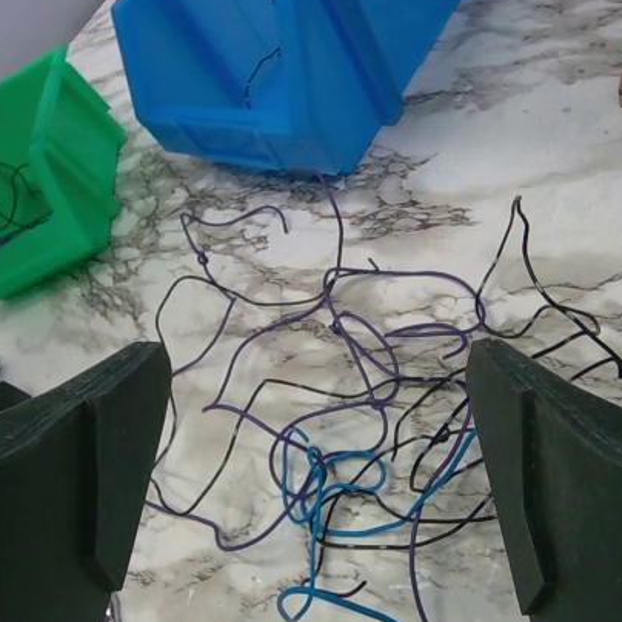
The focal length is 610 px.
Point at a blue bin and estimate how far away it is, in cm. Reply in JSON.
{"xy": [294, 43], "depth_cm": 28.7}
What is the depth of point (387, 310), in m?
0.29
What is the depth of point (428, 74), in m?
0.38
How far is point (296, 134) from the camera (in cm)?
31.1
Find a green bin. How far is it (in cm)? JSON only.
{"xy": [37, 139], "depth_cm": 39.0}
